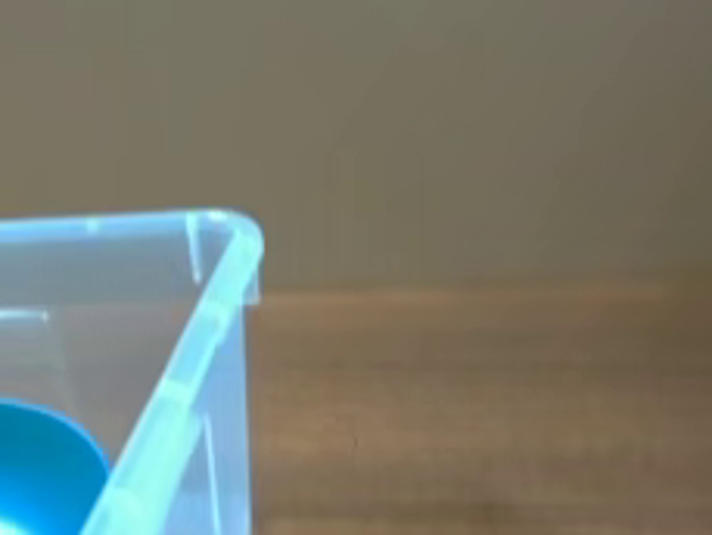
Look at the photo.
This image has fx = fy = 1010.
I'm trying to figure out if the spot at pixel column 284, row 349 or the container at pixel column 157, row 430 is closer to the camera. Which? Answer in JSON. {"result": "container at pixel column 157, row 430"}
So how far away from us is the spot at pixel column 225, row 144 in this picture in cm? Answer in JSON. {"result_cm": 61.3}
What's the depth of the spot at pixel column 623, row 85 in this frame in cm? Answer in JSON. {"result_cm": 58.7}
